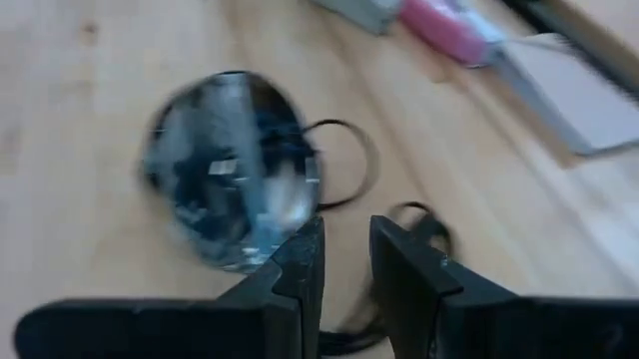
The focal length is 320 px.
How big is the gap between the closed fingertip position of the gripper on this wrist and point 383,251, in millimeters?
19

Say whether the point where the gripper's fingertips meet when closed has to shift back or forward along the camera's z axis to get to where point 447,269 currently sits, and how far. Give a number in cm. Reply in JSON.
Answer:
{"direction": "back", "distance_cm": 4.1}

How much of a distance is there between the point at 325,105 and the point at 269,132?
0.424 feet

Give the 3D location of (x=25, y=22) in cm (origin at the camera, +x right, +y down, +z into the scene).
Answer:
(-25.7, -13.7, 28.1)

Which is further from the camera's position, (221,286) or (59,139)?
(59,139)

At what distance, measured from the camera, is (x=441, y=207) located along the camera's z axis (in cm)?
24.7

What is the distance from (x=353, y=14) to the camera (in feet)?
1.22

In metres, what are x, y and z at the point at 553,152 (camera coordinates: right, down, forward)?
(0.226, -0.027, 0.310)

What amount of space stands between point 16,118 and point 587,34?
0.66 m

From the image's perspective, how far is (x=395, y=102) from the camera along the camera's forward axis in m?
0.31

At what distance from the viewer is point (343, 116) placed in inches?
11.26

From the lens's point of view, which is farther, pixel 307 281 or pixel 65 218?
pixel 65 218

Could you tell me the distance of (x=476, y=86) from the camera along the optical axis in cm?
35.0

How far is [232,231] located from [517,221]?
21.9 cm

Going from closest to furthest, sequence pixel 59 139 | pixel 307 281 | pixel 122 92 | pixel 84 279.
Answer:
pixel 307 281 < pixel 84 279 < pixel 59 139 < pixel 122 92

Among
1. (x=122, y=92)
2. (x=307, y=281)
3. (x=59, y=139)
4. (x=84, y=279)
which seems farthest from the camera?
(x=122, y=92)

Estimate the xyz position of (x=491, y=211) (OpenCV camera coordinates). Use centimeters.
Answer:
(13.5, 2.5, 25.4)

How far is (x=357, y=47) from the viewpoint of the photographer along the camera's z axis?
35.2cm

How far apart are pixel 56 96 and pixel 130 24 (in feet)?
0.35

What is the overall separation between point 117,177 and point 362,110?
201mm

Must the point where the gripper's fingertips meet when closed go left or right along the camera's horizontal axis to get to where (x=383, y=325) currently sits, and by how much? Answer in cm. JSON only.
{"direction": "right", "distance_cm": 2.7}

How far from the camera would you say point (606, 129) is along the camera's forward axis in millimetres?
322

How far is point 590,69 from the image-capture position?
0.39m

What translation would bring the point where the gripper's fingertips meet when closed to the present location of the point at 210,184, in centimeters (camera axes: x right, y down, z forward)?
(-6.6, -1.6, 5.3)

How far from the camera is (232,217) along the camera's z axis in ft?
0.53
